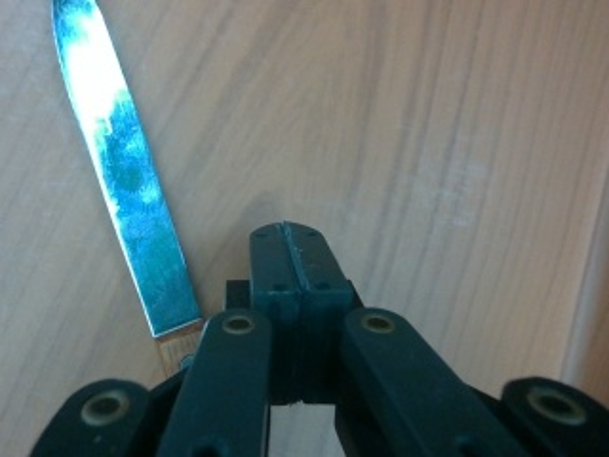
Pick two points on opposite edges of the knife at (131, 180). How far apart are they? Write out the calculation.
Physical span ≈ 1.5 cm
Edge pixels: (103, 190), (155, 172)
Apparent span = √((155 - 103)² + (190 - 172)²) = 55 px
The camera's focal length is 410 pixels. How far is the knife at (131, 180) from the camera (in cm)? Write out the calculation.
Depth = focal length × physical span / apparent span = 410 × 1.5 / 55 = 11.2 cm
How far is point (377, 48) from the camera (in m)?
0.14
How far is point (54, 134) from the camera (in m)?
0.12
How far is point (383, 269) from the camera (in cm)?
12.9
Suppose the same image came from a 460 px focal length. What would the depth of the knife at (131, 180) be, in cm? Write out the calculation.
Depth = focal length × physical span / apparent span = 460 × 1.5 / 55 = 12.5 cm
